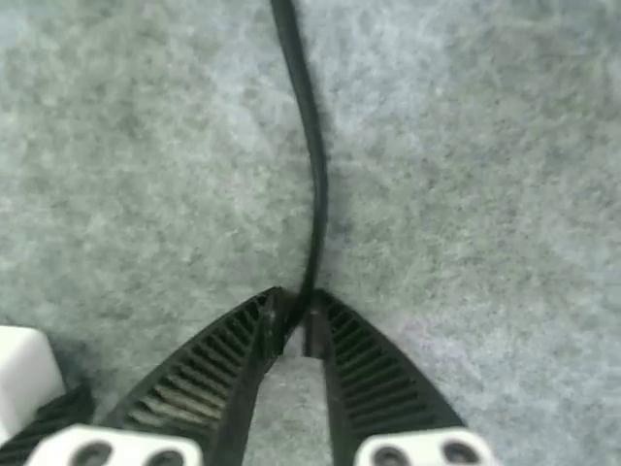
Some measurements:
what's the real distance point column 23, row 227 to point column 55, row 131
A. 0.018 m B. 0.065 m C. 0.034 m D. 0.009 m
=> C
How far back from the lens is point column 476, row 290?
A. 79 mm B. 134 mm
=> B
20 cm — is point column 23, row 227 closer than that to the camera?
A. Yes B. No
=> A
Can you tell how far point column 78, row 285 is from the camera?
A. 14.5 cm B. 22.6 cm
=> A
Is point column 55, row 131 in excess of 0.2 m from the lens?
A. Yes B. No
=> B
